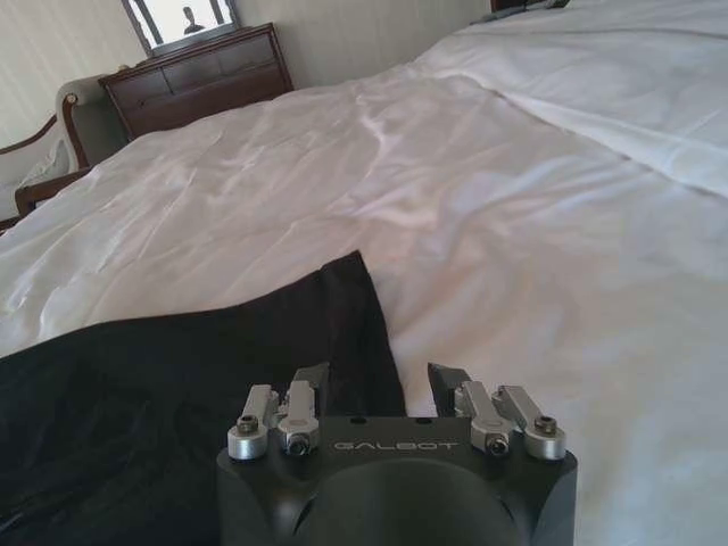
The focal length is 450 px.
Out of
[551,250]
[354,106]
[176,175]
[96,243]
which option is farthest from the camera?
[354,106]

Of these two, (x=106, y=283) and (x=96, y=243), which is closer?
(x=106, y=283)

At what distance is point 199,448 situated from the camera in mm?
281

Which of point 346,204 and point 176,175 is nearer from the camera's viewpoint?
point 346,204

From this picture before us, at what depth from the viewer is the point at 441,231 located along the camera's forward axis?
45.1cm

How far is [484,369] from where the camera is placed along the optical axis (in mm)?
297

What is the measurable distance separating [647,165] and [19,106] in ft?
13.190

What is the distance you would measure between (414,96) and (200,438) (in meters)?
0.849

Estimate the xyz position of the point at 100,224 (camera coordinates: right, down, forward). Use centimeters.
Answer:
(-45.3, -9.3, 77.6)

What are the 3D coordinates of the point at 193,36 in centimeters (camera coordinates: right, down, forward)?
(-114.5, -166.8, 306.1)

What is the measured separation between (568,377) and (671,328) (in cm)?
7.4

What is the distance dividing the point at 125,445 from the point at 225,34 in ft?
10.137

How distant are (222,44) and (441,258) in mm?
2867

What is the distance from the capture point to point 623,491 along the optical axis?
0.697 ft

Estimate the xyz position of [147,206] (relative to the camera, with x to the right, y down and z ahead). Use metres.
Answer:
(-0.372, -0.125, 0.779)

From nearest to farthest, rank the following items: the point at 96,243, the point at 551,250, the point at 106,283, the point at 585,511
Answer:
the point at 585,511
the point at 551,250
the point at 106,283
the point at 96,243

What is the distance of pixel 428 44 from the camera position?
127.71 inches

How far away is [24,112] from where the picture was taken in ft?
10.474

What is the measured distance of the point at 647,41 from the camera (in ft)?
1.963

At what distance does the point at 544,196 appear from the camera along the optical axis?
1.466ft

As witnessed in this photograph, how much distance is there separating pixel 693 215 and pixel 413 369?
0.858 feet

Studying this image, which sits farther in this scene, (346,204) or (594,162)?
(346,204)

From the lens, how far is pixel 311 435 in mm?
124
